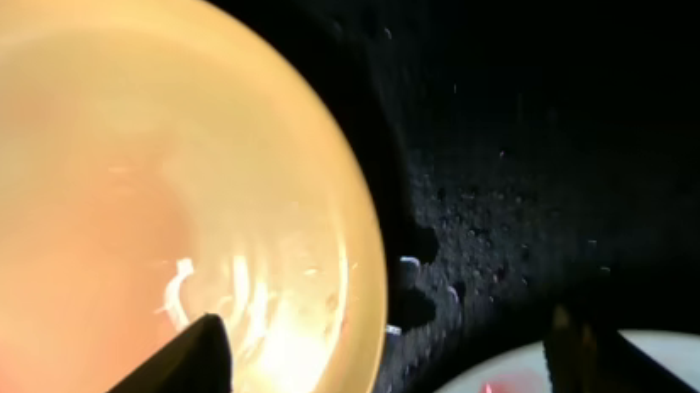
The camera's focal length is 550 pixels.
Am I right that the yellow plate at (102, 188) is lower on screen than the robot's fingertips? no
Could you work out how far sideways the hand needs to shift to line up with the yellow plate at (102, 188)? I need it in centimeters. left by 9.5
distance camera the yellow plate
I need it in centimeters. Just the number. 19.0
